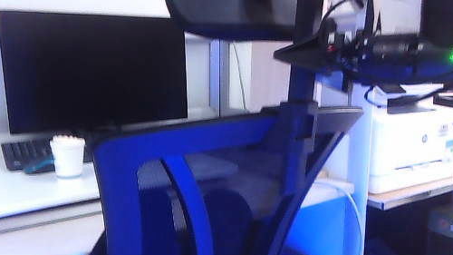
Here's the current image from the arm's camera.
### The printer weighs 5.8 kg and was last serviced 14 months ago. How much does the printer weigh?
The printer weighs 5.8 kg.

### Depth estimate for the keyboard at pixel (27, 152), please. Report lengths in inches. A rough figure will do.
Approximately 44 inches.

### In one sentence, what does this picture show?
It shows an office workspace with a chair in front of a desk, a computer monitor and a printer off to the side.

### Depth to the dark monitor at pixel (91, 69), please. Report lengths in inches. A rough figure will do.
Approximately 48 inches.

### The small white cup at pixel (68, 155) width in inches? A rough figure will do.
Approximately 3 inches.

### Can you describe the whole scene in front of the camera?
An office chair stands in the foreground, in front of a light-coloured desk with a dark monitor, a keyboard, a mouse and a cup on it. To the right, a printer sits on another surface, and a dark mechanical device with cables reaches in from the upper right.

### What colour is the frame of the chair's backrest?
The frame of the chair's backrest is blue.

